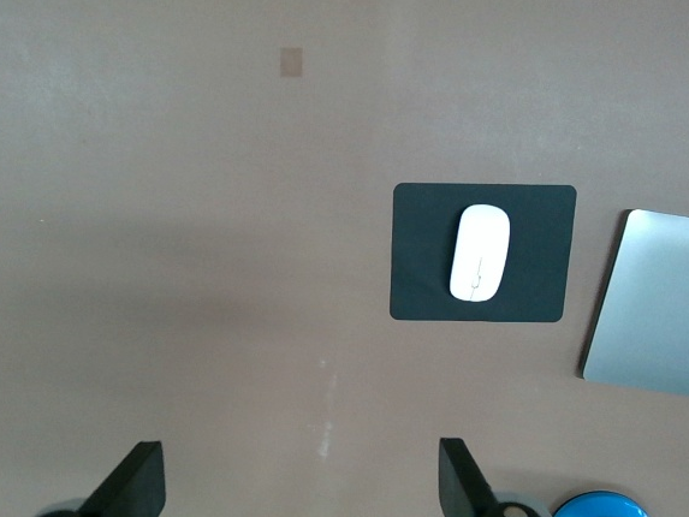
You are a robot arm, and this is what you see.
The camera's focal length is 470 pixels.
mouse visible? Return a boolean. true
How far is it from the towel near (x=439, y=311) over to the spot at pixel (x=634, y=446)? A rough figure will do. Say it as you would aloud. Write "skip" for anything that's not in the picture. skip
